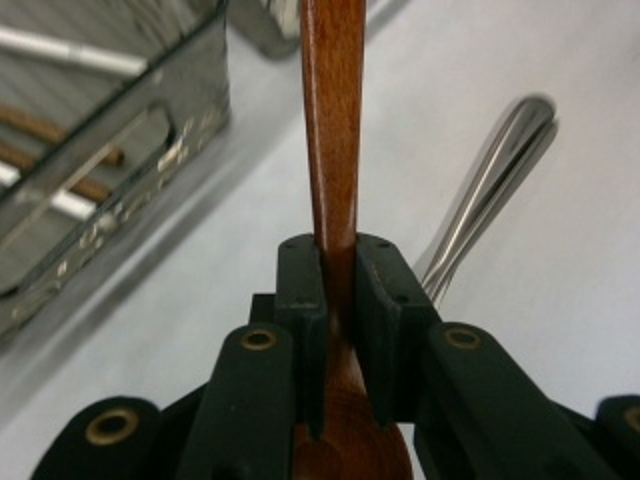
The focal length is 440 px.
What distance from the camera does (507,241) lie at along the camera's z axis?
21.1cm

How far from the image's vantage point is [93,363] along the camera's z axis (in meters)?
0.172

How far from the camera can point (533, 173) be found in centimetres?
22.0

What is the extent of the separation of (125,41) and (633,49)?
10.52 inches

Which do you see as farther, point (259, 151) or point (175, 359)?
point (259, 151)

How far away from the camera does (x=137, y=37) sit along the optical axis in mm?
201

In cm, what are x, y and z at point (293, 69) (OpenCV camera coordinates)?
(-1.4, -8.4, 21.2)

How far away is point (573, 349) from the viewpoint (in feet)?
0.672

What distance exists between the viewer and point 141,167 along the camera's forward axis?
6.16 inches

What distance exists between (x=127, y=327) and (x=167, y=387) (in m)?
0.030

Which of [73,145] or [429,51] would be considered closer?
[73,145]

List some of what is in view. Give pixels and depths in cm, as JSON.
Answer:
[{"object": "wooden spoon", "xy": [333, 129], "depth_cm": 8.4}]

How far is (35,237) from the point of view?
17.5 cm

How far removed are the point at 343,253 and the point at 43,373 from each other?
0.150 meters

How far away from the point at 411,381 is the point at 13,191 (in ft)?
0.350

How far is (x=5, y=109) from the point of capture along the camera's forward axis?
0.179 m

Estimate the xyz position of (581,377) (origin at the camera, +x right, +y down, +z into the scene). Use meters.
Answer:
(0.119, 0.063, 0.203)

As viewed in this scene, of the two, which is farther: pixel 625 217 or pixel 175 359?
pixel 625 217
